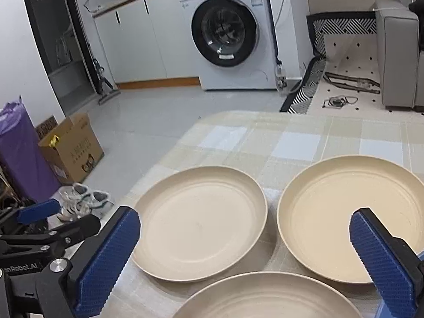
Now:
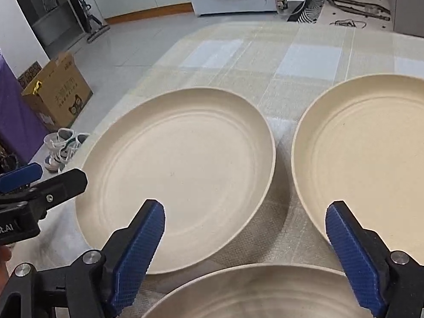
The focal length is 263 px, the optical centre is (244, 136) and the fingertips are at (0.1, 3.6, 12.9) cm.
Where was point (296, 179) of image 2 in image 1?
[280, 227]
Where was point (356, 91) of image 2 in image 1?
[327, 168]
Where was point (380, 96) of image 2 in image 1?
[344, 171]
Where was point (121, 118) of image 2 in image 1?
[154, 185]
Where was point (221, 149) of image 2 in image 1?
[231, 208]
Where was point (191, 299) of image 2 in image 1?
[201, 305]
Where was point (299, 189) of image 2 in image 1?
[282, 234]
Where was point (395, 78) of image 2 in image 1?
[357, 158]
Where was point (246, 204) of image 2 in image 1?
[246, 243]
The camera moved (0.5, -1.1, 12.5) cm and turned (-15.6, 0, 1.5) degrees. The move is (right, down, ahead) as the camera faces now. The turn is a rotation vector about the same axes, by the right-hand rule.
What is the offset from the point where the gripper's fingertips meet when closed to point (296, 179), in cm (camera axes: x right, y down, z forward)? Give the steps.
Same point in image 1: (280, 227)
Lens distortion: too large to triangulate
Depth ≈ 19.1 cm
Right of the camera = (x − centre x) × depth / focal length = (296 − 244) × 19.1 / 263 = 3.8 cm
Down from the camera = (y − centre y) × depth / focal length = (179 − 136) × 19.1 / 263 = 3.1 cm
Offset = (right, down, depth) − fingertips = (3.8, 3.1, 19.1) − (0.1, 3.6, 12.9) = (3.7, -0.5, 6.2) cm
Between the fingers? no
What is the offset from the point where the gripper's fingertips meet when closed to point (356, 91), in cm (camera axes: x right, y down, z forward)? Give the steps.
Same point in image 1: (327, 168)
Lens distortion: too large to triangulate
Depth ≈ 26.0 cm
Right of the camera ≈ 12.0 cm
Down from the camera ≈ -4.9 cm
Offset = (right, down, depth) − fingertips = (12.0, -4.9, 26.0) − (0.1, 3.6, 12.9) = (11.9, -8.5, 13.1) cm
Between the fingers? no
